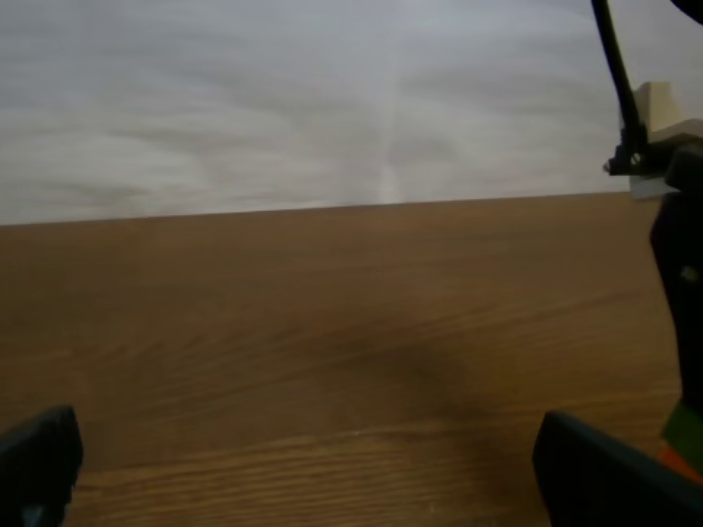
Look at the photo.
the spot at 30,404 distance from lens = 31.4 cm
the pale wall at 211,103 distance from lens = 55.6 cm
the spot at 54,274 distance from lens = 46.4 cm
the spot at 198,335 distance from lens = 40.0 cm
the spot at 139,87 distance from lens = 52.2 cm
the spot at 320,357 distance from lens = 39.0 cm
